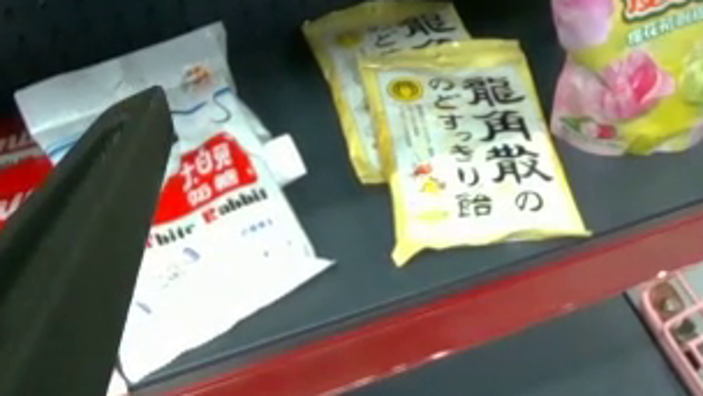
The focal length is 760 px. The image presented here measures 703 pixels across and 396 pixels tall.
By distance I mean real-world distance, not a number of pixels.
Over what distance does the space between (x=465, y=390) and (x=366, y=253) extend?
41.2 cm

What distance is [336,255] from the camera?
507mm

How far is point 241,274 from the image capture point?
48.0 centimetres

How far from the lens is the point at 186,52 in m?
0.552

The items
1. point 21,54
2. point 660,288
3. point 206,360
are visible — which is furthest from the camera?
point 660,288

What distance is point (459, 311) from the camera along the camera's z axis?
19.52 inches

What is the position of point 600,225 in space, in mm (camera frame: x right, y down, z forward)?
(170, 19, 513)

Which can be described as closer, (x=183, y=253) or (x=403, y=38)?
(x=183, y=253)

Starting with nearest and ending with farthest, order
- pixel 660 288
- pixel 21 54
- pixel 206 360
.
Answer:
pixel 206 360 → pixel 21 54 → pixel 660 288

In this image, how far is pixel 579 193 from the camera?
530 mm

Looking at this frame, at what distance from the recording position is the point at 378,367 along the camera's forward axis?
49.6cm

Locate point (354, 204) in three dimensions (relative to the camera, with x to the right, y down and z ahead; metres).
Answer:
(0.002, 0.005, 0.533)

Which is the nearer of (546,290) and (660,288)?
(546,290)

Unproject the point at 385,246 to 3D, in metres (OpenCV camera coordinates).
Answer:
(0.022, 0.032, 0.509)

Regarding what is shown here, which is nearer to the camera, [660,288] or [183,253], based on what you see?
[183,253]

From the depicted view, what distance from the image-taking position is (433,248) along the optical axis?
50.3cm

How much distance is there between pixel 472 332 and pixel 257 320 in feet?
0.460

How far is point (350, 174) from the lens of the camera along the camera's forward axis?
0.550 metres

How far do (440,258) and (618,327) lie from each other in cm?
48.4

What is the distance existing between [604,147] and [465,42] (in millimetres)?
141

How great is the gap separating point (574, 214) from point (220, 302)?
0.780 ft

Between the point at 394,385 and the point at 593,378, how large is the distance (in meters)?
0.226

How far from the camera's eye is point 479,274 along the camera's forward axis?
495 millimetres
